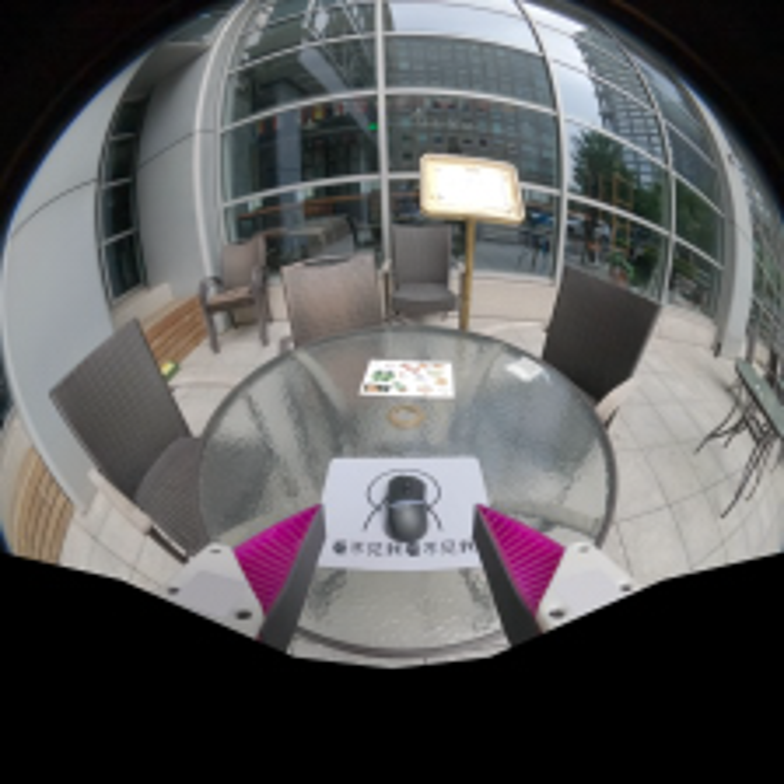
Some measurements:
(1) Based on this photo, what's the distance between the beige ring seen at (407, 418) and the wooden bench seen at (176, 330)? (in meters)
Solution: 2.987
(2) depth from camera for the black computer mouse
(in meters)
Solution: 0.429
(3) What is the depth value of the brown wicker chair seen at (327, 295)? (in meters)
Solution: 1.521
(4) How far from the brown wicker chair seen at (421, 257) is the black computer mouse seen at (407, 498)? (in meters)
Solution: 2.506
